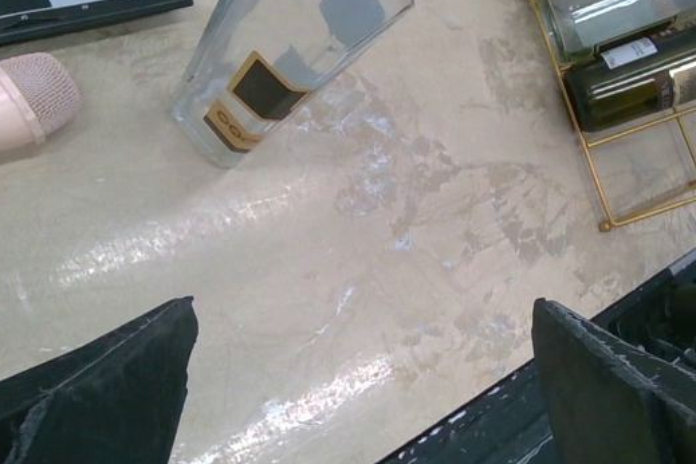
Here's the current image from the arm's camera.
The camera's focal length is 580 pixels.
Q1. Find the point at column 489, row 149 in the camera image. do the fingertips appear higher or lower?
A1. lower

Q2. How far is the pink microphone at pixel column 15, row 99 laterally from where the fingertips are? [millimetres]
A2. 194 left

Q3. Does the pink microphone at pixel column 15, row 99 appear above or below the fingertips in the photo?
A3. above

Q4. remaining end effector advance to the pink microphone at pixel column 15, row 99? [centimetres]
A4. 16.9

